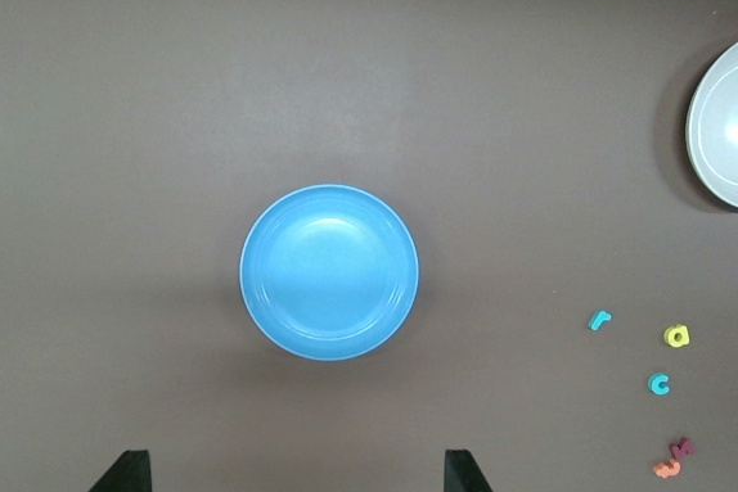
| forward fingertip travel left to the blue plate at 331,257 | 0.410 meters |
| sideways alignment to the blue plate at 331,257 | right: 0.010 meters |
